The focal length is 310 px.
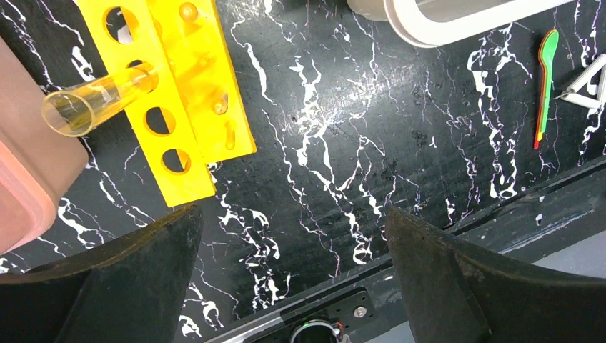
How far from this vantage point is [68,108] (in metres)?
0.119

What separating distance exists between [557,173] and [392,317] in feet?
1.034

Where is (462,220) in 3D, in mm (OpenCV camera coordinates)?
(229, 64, 428)

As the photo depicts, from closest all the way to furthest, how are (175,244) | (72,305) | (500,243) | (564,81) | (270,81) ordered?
(72,305) → (175,244) → (270,81) → (564,81) → (500,243)

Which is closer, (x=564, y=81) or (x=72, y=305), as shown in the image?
(x=72, y=305)

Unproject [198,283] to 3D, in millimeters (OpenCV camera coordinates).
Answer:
(-126, 138, 390)

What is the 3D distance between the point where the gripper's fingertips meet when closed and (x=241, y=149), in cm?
18.1

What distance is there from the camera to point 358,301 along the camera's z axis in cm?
45.4

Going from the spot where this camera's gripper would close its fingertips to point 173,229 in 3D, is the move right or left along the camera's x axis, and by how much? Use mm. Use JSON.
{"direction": "left", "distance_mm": 44}

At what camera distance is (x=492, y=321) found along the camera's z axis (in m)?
0.069

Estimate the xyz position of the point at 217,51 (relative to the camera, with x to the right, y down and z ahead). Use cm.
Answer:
(-7.1, -11.0, 27.6)

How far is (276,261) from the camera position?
0.399 metres

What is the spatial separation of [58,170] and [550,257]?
0.661m

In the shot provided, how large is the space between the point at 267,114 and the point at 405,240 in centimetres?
23.0

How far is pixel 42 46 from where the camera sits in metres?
0.263

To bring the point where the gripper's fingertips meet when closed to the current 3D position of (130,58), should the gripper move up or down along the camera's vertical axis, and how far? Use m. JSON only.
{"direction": "up", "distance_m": 0.093}

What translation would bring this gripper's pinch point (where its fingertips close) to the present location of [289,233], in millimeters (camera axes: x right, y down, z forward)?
(-8, 55, 235)

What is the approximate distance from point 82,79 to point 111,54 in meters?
0.113

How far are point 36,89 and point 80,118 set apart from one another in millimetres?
202

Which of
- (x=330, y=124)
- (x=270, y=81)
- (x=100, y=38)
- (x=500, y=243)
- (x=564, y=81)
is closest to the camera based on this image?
(x=100, y=38)

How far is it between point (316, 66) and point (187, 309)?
34.3 cm

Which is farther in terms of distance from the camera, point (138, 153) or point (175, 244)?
point (138, 153)

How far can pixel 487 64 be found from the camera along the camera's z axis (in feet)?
1.123

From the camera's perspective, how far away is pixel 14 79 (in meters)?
0.238

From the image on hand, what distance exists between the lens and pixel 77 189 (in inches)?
12.46

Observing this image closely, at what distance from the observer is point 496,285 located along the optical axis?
67mm

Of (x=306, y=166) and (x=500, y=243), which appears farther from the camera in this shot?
(x=500, y=243)
